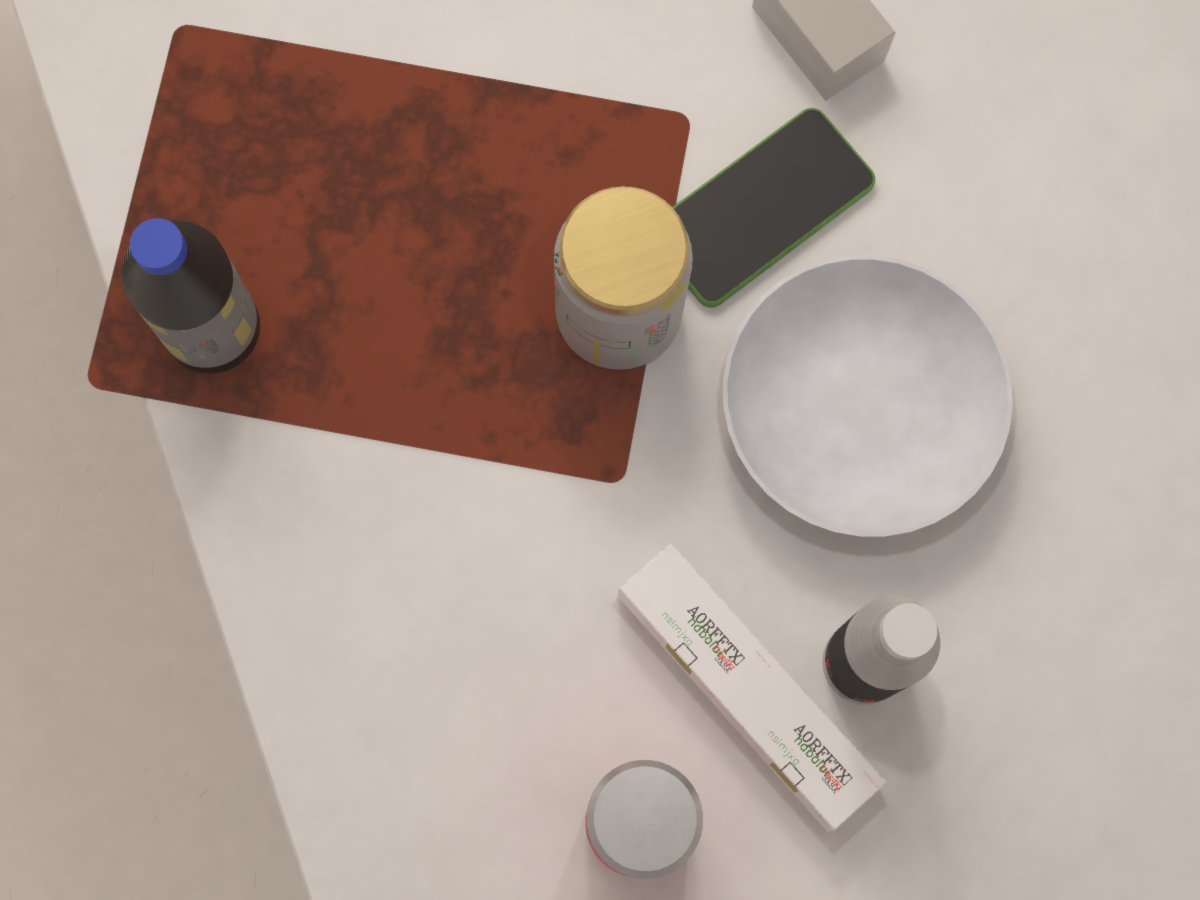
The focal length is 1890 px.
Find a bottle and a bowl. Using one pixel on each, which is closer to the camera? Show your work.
Bottle: at (881, 650), depth ≈ 106.3 cm
Bowl: at (867, 395), depth ≈ 124.2 cm
Depths: 106.3 < 124.2
Answer: bottle
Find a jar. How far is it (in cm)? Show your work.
Position in the image: (621, 277)
Edge pixels: (555, 278), (689, 278)
Span in pixels = 689 − 555 = 134 px
Real span ≈ 8.1 cm
Distance from the camera = focal length × real span ÷ span in pixels = 1890 × 8.1 ÷ 134 = 114.2 cm
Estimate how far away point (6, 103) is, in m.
2.080
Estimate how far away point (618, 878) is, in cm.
117.7
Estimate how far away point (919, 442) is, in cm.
123.5
